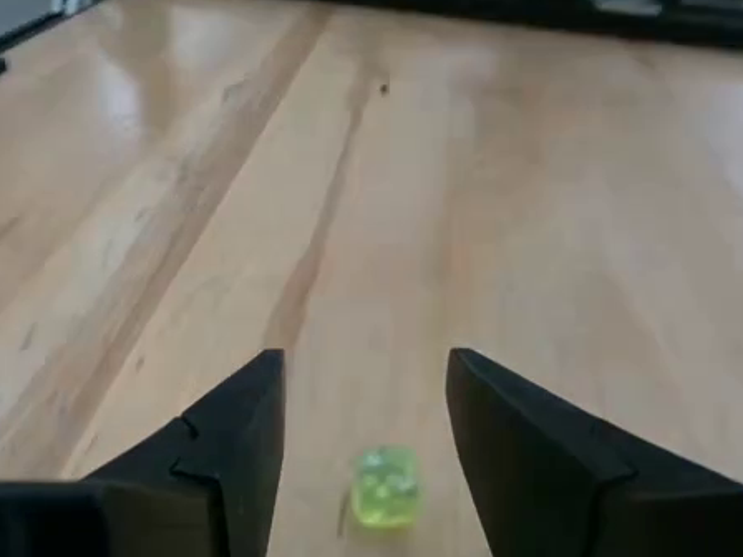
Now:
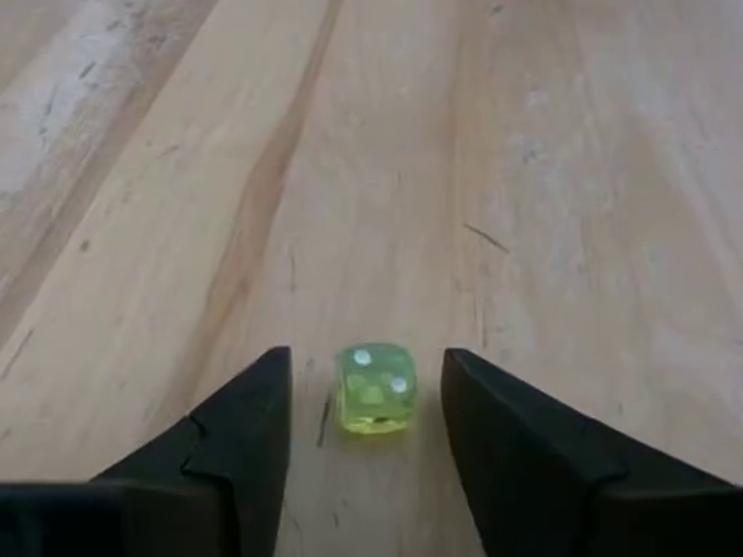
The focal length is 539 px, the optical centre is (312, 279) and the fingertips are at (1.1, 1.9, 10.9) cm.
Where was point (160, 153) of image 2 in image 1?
[201, 283]
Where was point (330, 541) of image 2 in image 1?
out of view
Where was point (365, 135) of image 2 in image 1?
[373, 269]
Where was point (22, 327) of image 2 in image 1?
[89, 431]
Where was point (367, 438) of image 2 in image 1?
[379, 532]
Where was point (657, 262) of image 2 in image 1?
[617, 379]
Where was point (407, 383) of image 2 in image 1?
[413, 481]
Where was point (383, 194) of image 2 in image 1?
[389, 320]
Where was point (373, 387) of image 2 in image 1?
[385, 484]
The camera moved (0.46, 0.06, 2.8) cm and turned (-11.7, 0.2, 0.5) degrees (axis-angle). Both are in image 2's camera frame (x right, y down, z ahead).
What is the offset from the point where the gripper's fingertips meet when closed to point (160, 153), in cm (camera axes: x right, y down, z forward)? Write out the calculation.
Match in image 1: (201, 283)
Lens distortion: small
Without the rotation = (201, 283) rotated by (11.7, -0.2, -0.5) degrees = (196, 173)
Parallax in x = 196 - 160 = 36 px
Pixels from centre = 196 - 312 = -116 px
Depth = (focal length * move right - pixels from centre * move ahead) / parallax = (539 * 0.46 - (-116) * 2.8) / 36 = (247.94 - (-324.8)) / 36 = 572.74 / 36 = 15.9 cm
Right of the camera = (x - centre x) * depth / focal length = (160 - 312) * 15.9 / 539 = -4.5 cm
Down from the camera = (y - centre y) * depth / focal length = (153 - 279) * 15.9 / 539 = -3.7 cm
From the fingertips = (right, down, depth) - fingertips = (-4.5, -3.7, 15.9) - (1.1, 1.9, 10.9) = (-5.6, -5.6, 5.0) cm
Would the fingertips close on that exact spot? no
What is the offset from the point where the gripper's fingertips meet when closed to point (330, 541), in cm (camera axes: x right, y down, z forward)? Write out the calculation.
Match in image 1: out of view, so can't triangulate
Depth by eye ~ 9.3 cm
Right of the camera = (x - centre x) * depth / focal length = (330 - 312) * 9.3 / 539 = 0.3 cm
Down from the camera = (y - centre y) * depth / focal length = (541 - 279) * 9.3 / 539 = 4.5 cm
From the fingertips = (right, down, depth) - fingertips = (0.3, 4.5, 9.3) - (1.1, 1.9, 10.9) = (-0.8, 2.6, -1.6) cm
Would the fingertips close on that exact spot? no
